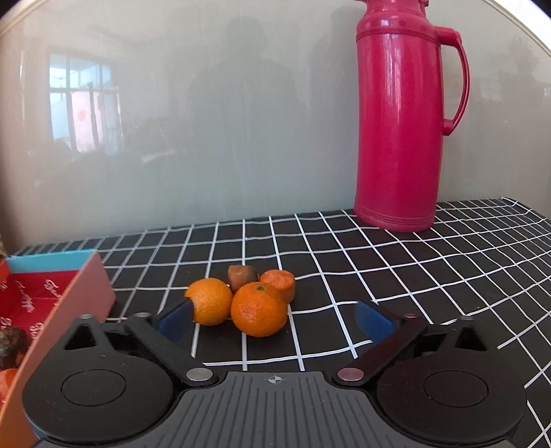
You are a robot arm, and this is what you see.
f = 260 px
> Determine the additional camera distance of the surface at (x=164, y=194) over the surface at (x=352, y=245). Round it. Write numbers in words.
Nine centimetres.
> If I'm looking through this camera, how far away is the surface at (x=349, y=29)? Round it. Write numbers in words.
Thirty centimetres.
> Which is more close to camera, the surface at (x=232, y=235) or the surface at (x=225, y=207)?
The surface at (x=232, y=235).
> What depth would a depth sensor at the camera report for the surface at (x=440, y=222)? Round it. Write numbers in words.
Thirty-five centimetres.
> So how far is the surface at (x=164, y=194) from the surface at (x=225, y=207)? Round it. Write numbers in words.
Eleven centimetres.
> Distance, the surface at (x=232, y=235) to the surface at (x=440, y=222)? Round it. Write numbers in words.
Thirty-two centimetres.
